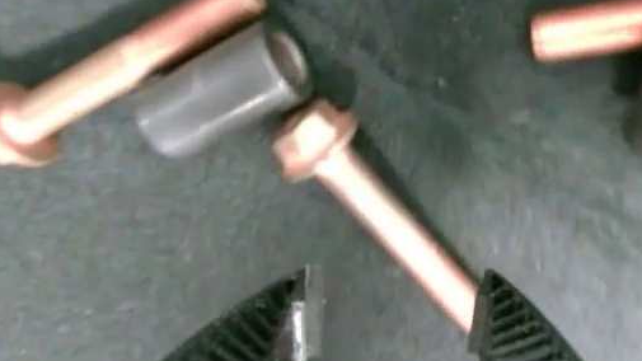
Question: What's the depth of the copper bolt at x=375, y=210 in this frame, in inches? Digits only.
Answer: 5.2

Question: What's the depth of the grey sleeve at x=220, y=93 in this frame, in inches? Digits only.
Answer: 4.7

Question: Not the length, the width: how wide is the grey sleeve at x=220, y=93, in inches? Digits only.
Answer: 0.7

Question: longest dimension the grey sleeve at x=220, y=93
Give it in inches. Digits only.
Answer: 1.5

